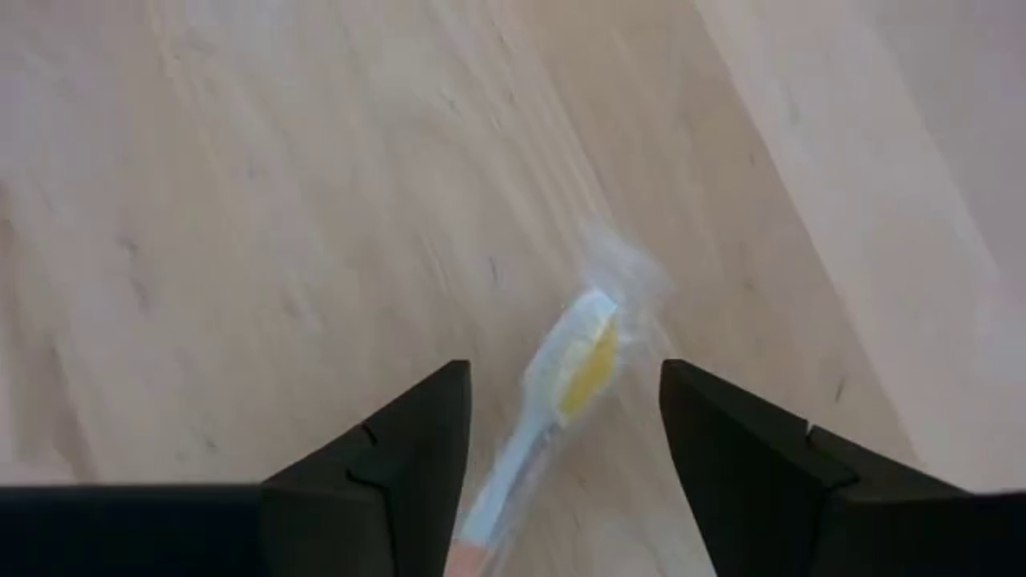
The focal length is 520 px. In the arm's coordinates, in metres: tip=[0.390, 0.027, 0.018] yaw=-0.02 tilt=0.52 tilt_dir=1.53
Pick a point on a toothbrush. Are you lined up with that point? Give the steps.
Toothbrush: pixel (568, 375)
Going straight down, the gripper lands at: (556, 376)
Offset right in the image ~ 0.003 m
Offset up in the image ~ 0.000 m
Image right, in the arm's axes = (cos(yaw), sin(yaw)) = (cos(-0.02), sin(-0.02)) = (1.000, -0.020)
Image up, in the arm's axes = (-sin(yaw), cos(yaw)) = (0.020, 1.000)
Move = offset right * image right + offset up * image up = 0.003 * (1.000, -0.020) + 0.000 * (0.020, 1.000) = (0.003, 0.000) m
New position = tip + move = (0.390, 0.027) + (0.003, 0.000) = (0.393, 0.027) m
Length of the move = sqrt(0.003**2 + 0.000**2) = 0.003 m
Lined up (within 0.02 m)? 0.003 < 0.02, so yes
